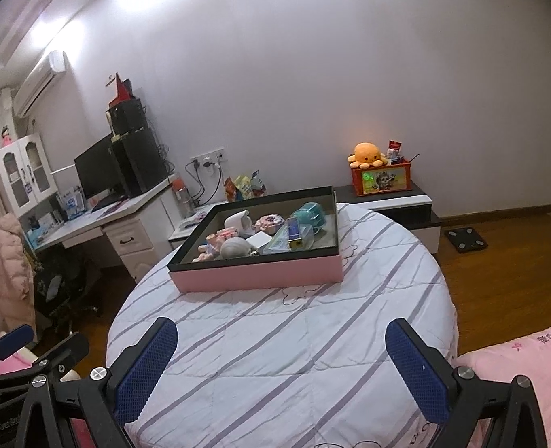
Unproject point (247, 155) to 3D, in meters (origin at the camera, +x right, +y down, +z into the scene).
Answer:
(-0.167, -0.417, 1.473)

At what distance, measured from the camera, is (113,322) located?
36.0 centimetres

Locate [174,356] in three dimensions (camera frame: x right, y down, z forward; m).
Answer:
(-0.133, 0.169, 0.273)

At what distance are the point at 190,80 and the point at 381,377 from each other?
1.616m

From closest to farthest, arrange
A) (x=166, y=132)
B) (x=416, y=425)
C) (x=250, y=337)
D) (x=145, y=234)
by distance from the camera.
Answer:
(x=416, y=425), (x=250, y=337), (x=145, y=234), (x=166, y=132)

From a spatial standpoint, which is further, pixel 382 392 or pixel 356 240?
pixel 356 240

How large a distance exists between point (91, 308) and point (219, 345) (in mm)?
1980

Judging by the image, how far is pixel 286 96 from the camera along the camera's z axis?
1.290 metres

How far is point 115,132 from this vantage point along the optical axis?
1.167 metres

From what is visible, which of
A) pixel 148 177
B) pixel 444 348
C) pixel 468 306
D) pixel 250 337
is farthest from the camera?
pixel 148 177

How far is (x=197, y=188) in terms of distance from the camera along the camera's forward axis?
1.595m

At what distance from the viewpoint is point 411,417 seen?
0.146 m

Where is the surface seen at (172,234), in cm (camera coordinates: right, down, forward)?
(-61.8, 5.1, 140.6)

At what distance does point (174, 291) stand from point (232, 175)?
1.215 m

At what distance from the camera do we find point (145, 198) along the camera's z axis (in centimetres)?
121.1

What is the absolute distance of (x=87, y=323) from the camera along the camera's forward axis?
1488mm

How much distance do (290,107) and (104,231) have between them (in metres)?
1.272

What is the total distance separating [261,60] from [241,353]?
1435mm

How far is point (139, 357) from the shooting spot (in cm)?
7.2

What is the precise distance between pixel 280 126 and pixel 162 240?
933mm

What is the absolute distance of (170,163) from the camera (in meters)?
1.545

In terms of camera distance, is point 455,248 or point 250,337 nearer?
point 250,337

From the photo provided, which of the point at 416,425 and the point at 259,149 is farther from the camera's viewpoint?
the point at 259,149
